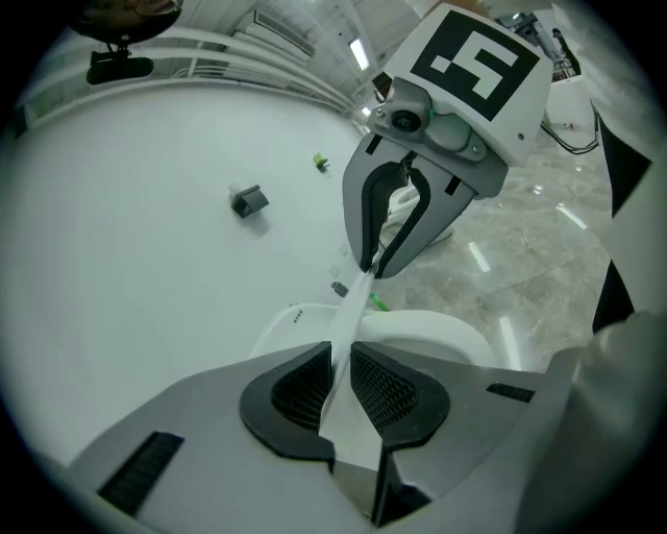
Q1. Say the depth of point <389, 308>.
A) 47 centimetres
B) 102 centimetres
A1. B)

Q2. What's the camera's distance to point <324, 296>?
A) 104 centimetres
B) 211 centimetres
A2. A)

Q3. Tell me which of point <361, 221> and point <452, 309> sits nearer to the lens.
A) point <452, 309>
B) point <361, 221>
A3. B)

Q4. I need the actual distance from point <324, 296> to point <452, 309>, not the on-screen one.
A) 109 centimetres
B) 76 centimetres
A4. B)

Q5. How far does the camera sit from point <244, 130>?
A) 193 centimetres
B) 96 centimetres
A5. B)

Q6. What's the camera depth reading for point <231, 214>?
A) 36 centimetres
B) 74 centimetres
C) 155 centimetres
D) 17 centimetres
A6. B)

